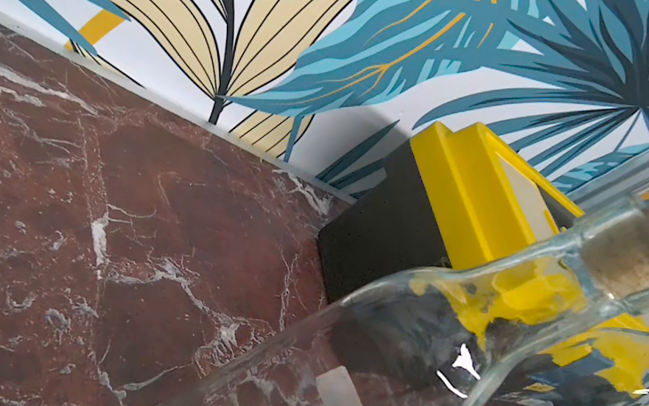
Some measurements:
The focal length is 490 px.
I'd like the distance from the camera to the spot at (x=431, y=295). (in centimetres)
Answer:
18.0
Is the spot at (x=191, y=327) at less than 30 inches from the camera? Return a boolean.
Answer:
true
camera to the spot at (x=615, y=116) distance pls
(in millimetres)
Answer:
729
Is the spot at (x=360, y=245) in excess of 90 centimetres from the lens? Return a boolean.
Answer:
false
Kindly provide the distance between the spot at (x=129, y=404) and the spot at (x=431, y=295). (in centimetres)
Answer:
20.2
